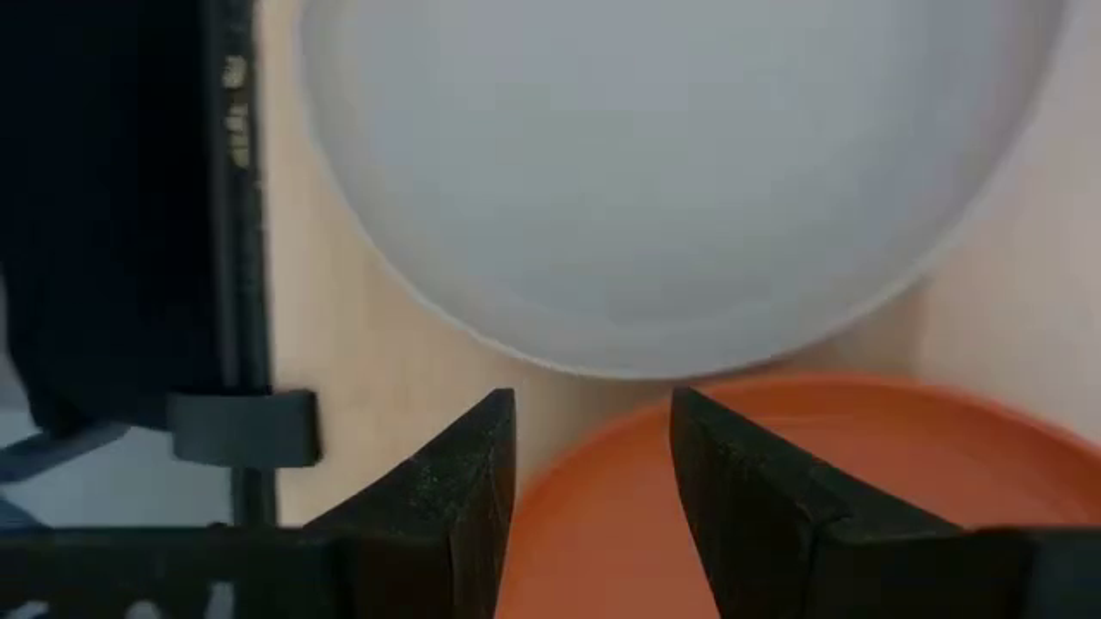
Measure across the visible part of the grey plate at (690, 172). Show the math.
True size ~ 18.3 cm
Edges: (343, 189), (977, 189)
Apparent size = 977 - 343 = 634 px
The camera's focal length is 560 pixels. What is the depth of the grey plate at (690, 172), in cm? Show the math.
Depth = focal length * true size / apparent size = 560 * 18.3 / 634 = 16.2 cm
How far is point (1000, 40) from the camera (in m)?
0.135
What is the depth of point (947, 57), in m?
0.139
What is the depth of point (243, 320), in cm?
20.0
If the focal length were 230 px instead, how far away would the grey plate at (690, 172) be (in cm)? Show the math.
Depth = focal length * true size / apparent size = 230 * 18.3 / 634 = 6.6 cm
